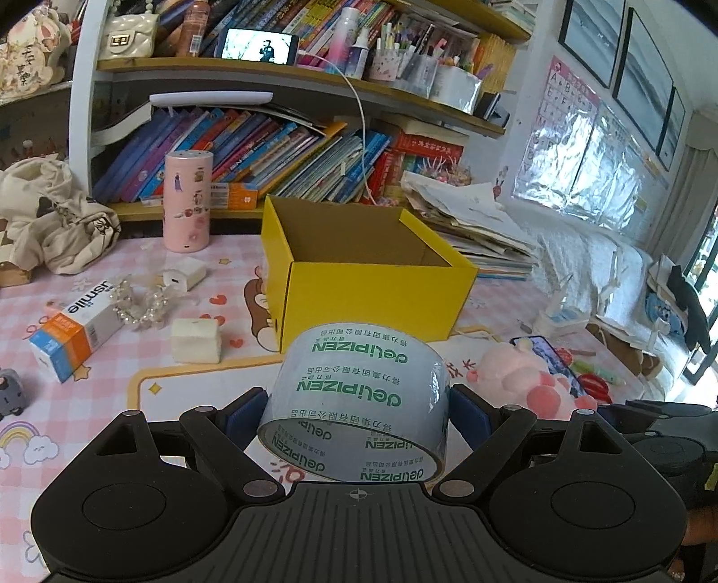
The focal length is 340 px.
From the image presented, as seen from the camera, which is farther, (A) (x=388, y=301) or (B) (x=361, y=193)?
(B) (x=361, y=193)

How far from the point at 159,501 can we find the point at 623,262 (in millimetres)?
2307

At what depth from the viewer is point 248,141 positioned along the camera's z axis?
584 millimetres

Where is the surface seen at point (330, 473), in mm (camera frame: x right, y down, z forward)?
(-14, 77, 145)

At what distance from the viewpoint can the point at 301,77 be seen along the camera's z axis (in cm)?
49.9

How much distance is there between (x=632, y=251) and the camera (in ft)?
5.900

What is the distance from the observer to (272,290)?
16.02 inches

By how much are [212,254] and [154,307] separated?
195 mm

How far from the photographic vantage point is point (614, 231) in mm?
1907

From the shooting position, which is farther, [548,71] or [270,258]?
[548,71]

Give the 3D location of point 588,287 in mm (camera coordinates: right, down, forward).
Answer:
(1116, -111, 1369)

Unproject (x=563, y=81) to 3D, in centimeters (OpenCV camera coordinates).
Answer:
(86.6, -97.5, 98.3)

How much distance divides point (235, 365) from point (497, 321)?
1.420ft

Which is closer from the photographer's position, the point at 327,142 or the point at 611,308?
the point at 327,142

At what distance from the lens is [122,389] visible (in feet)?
0.880

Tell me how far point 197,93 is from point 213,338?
40.6 cm

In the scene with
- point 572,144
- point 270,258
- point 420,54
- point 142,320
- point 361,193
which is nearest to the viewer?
point 142,320

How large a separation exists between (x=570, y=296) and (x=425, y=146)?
0.972 meters

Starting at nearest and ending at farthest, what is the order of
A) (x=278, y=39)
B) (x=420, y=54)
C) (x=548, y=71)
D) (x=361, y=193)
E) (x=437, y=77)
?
(x=278, y=39), (x=420, y=54), (x=437, y=77), (x=361, y=193), (x=548, y=71)

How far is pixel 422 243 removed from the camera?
508 mm

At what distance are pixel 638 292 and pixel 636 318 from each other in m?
0.196

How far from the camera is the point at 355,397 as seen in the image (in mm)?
107

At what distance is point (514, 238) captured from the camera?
63.2 cm
